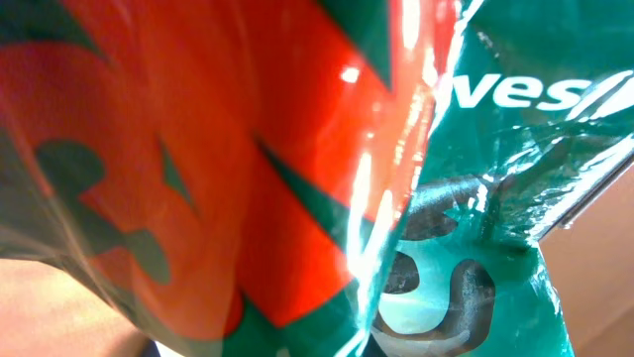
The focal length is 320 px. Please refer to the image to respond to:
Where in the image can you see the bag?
(296, 149)

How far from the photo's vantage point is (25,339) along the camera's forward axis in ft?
0.859

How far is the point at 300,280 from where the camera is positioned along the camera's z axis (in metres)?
0.043

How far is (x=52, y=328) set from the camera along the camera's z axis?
10.81 inches

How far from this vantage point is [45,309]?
0.255 m

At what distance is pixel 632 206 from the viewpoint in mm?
679

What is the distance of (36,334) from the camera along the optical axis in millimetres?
267

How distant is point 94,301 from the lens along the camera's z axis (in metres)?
0.292
